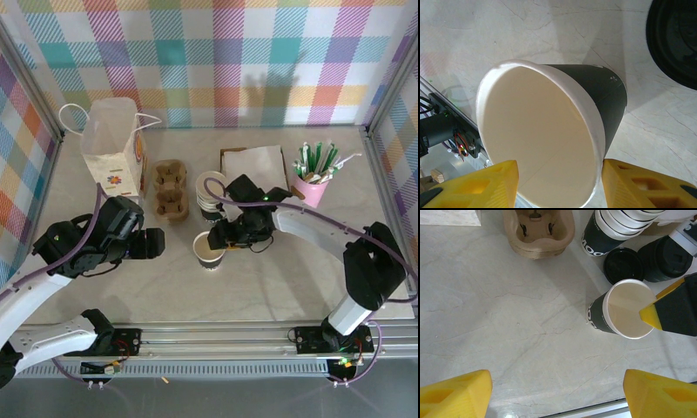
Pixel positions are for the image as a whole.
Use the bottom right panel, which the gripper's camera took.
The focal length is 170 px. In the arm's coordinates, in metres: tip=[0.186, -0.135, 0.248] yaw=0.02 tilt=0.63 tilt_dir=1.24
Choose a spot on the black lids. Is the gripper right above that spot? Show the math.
Black lids: at (623, 264)
Where the gripper would land: (526, 350)
Gap right in the picture ≈ 0.206 m
Gap up in the picture ≈ 0.181 m
Picture right, in the arm's axes = (cos(yaw), sin(yaw)) = (cos(0.02), sin(0.02)) = (1.000, 0.020)
Picture up, in the arm's axes = (-sin(yaw), cos(yaw)) = (-0.020, 1.000)
Move = gap right × picture right + gap up × picture up = 0.206 × (1.000, 0.020) + 0.181 × (-0.020, 1.000) = (0.202, 0.185) m
Target = tip + move = (0.186, -0.135) + (0.202, 0.185) = (0.388, 0.050) m
Length of the move = √(0.202² + 0.185²) = 0.274 m
Lined up (within 0.02 m)? 0.274 ≥ 0.02, so no
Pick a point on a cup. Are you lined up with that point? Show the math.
Cup: at (627, 314)
Where the gripper would land: (526, 350)
Gap right in the picture ≈ 0.159 m
Gap up in the picture ≈ 0.060 m
Picture right, in the arm's axes = (cos(yaw), sin(yaw)) = (cos(0.02), sin(0.02)) = (1.000, 0.020)
Picture up, in the arm's axes = (-sin(yaw), cos(yaw)) = (-0.020, 1.000)
Move = gap right × picture right + gap up × picture up = 0.159 × (1.000, 0.020) + 0.060 × (-0.020, 1.000) = (0.158, 0.063) m
Target = tip + move = (0.186, -0.135) + (0.158, 0.063) = (0.344, -0.072) m
Length of the move = √(0.158² + 0.063²) = 0.170 m
Lined up (within 0.02 m)? 0.170 ≥ 0.02, so no
